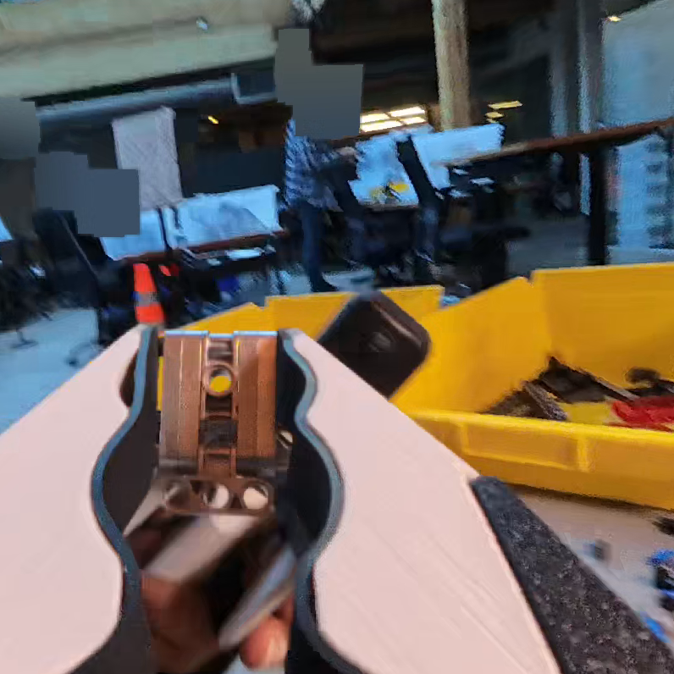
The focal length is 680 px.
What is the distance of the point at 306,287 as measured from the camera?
4.79m

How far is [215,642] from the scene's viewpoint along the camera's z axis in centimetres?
25.2

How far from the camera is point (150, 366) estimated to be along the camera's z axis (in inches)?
4.71

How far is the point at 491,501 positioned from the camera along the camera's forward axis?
0.309 ft

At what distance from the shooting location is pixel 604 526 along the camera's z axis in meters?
0.42

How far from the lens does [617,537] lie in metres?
0.40

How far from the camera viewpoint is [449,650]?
0.07m

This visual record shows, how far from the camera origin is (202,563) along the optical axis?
223 mm

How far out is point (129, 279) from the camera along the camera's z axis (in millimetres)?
3280
